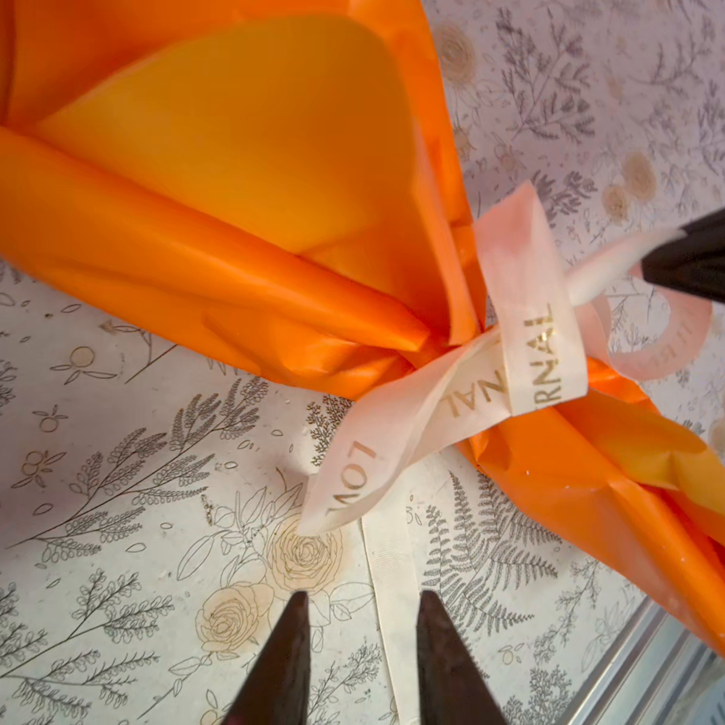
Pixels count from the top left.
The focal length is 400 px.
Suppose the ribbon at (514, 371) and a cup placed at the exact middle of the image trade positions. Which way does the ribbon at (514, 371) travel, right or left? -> Left
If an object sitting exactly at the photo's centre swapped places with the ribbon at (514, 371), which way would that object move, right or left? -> Right
